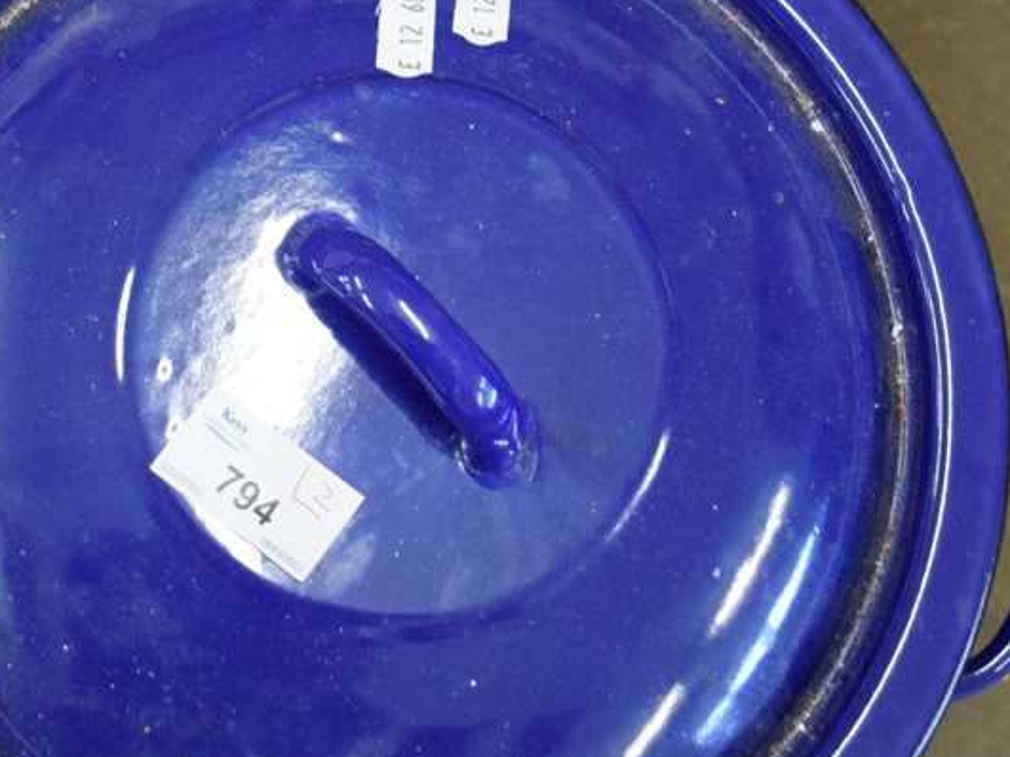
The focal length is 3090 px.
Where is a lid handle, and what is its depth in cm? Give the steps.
Position in the image: (419, 343)
Endpoints: (303, 217), (533, 472)
Apparent size = √((533 - 303)² + (472 - 217)²) = 343 px
Real size ≈ 8.0 cm
Distance = focal length × real size / apparent size = 3090 × 8.0 / 343 = 72.1 cm
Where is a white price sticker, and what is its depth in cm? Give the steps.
Position in the image: (257, 485)
Endpoints: (174, 428), (333, 543)
Apparent size = √((333 - 174)² + (543 - 428)²) = 196 px
Real size ≈ 4.7 cm
Distance = focal length × real size / apparent size = 3090 × 4.7 / 196 = 74.1 cm
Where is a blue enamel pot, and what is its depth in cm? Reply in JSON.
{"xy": [368, 417], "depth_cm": 73.9}
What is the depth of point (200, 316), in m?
0.749
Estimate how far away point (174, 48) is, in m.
0.780
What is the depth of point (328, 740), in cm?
73.0
